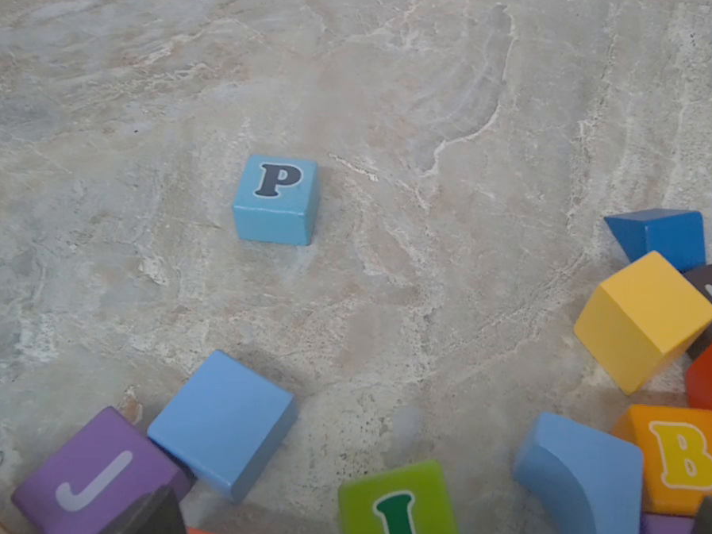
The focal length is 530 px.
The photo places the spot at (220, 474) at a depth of 159 mm.
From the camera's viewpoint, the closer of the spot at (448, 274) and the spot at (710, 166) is the spot at (448, 274).
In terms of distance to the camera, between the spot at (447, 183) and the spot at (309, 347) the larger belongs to the spot at (447, 183).
